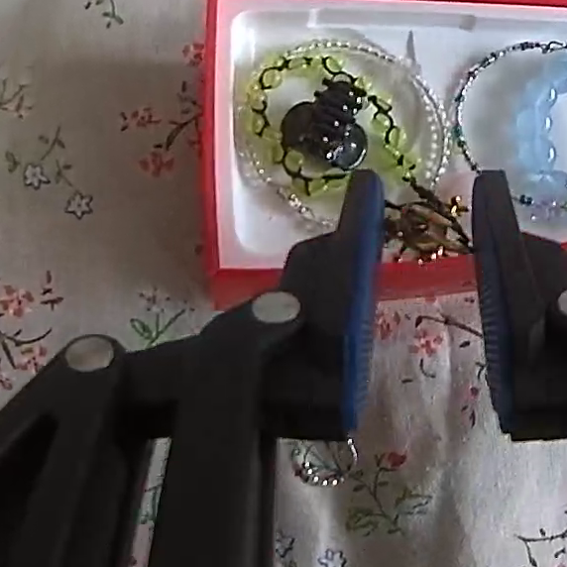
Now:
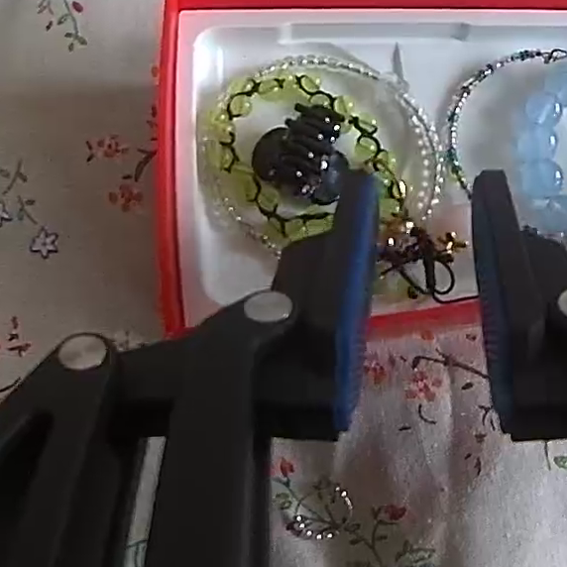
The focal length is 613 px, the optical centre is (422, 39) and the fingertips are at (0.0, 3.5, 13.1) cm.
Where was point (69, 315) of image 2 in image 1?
[101, 273]
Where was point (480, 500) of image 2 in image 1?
[474, 449]
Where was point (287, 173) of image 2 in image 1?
[314, 139]
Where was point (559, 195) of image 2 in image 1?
[552, 170]
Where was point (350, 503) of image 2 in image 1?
[355, 451]
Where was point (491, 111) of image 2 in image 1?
[493, 92]
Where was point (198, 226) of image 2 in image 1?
[232, 186]
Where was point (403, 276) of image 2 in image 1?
[410, 246]
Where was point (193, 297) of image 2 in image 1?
[227, 247]
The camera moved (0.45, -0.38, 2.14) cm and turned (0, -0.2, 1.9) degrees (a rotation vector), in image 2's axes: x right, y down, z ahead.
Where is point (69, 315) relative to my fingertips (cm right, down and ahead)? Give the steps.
Same point in image 1: (101, 273)
Lens distortion: too large to triangulate
Estimated depth ~ 14.3 cm
Right of the camera ~ -10.3 cm
Down from the camera ~ 8.0 cm
Offset = (right, down, depth) - fingertips = (-10.3, 8.0, 14.3) - (0.0, 3.5, 13.1) = (-10.3, 4.5, 1.2) cm
Would closing now pinch that exact spot? no
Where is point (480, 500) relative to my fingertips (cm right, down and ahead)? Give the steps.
Same point in image 1: (474, 449)
Lens distortion: too large to triangulate
Estimated depth ~ 13.6 cm
Right of the camera ~ 1.6 cm
Down from the camera ~ 13.0 cm
Offset = (right, down, depth) - fingertips = (1.6, 13.0, 13.6) - (0.0, 3.5, 13.1) = (1.6, 9.5, 0.5) cm
Would closing now pinch that exact spot? no
